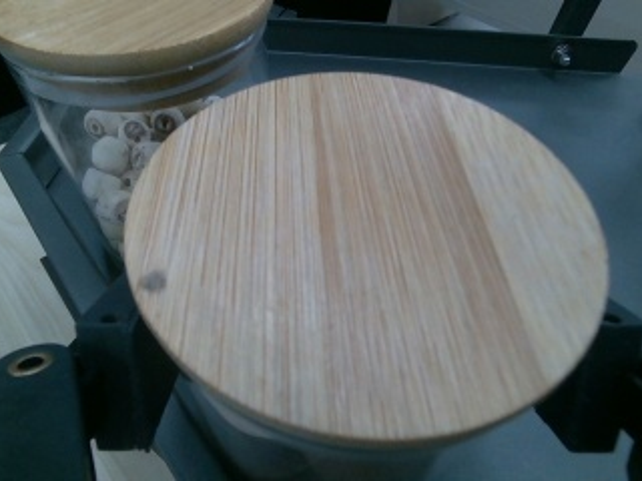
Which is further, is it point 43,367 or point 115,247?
point 115,247

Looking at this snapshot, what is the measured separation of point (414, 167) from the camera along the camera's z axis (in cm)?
7.2

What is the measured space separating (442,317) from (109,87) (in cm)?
7.5

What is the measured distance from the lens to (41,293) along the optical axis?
0.269 meters

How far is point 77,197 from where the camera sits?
152 mm

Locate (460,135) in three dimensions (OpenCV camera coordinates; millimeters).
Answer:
(24, -18, 77)

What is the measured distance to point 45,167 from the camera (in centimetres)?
15.5

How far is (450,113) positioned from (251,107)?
0.036 meters

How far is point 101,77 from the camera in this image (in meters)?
0.082

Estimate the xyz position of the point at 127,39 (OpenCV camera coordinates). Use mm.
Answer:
(-37, -39, 82)

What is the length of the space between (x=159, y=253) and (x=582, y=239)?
6.0cm

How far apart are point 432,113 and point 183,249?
0.051 metres

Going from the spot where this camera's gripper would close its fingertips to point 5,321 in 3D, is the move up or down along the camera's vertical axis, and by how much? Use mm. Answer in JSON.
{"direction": "down", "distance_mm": 42}

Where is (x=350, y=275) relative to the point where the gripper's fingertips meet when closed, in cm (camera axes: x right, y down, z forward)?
(0.2, -0.4, -5.3)

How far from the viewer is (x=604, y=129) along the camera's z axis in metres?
0.213

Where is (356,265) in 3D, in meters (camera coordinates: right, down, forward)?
(0.005, 0.003, 0.060)

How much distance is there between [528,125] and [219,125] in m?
0.182

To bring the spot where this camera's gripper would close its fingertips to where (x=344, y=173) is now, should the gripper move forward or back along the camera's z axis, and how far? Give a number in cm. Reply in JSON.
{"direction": "back", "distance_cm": 4.2}

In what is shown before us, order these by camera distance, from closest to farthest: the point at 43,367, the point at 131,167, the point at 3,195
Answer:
1. the point at 43,367
2. the point at 131,167
3. the point at 3,195

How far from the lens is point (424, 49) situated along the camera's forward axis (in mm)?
237

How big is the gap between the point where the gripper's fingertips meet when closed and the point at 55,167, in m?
0.119

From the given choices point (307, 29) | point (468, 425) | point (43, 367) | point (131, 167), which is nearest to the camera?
point (468, 425)

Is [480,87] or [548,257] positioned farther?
[480,87]

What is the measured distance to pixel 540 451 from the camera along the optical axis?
0.114 metres

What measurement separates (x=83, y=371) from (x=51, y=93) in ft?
0.186

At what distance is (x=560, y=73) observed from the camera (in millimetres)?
243
